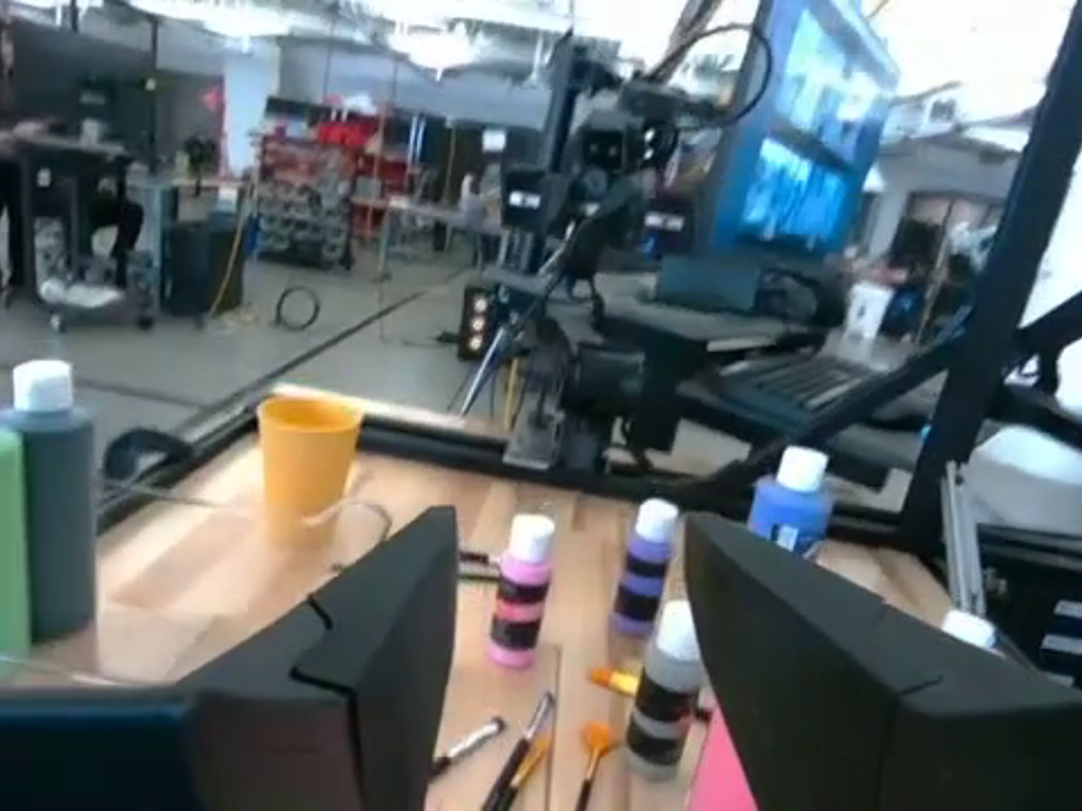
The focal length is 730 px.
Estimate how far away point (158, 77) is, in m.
3.87
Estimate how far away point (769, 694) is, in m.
0.08
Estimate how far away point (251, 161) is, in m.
4.20
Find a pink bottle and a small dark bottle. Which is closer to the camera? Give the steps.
Pink bottle: at (524, 589), depth ≈ 47.0 cm
Small dark bottle: at (52, 426), depth ≈ 39.5 cm
Depths: 39.5 < 47.0
Closer to the camera: small dark bottle
